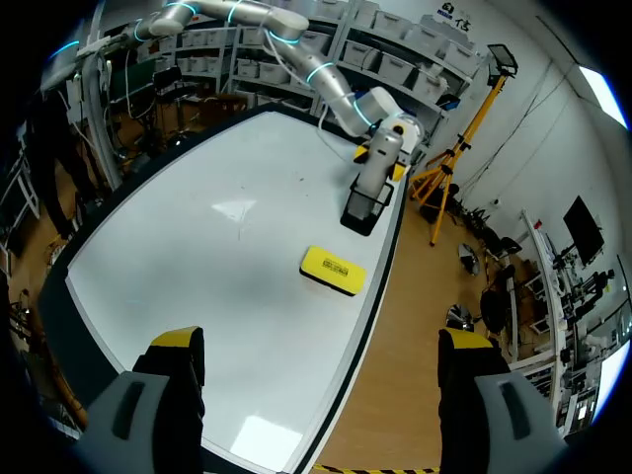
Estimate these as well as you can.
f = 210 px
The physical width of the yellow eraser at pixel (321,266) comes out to 5.3 cm.
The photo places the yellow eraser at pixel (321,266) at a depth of 34.8 cm.
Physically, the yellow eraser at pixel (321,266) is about 11.1 cm in length.
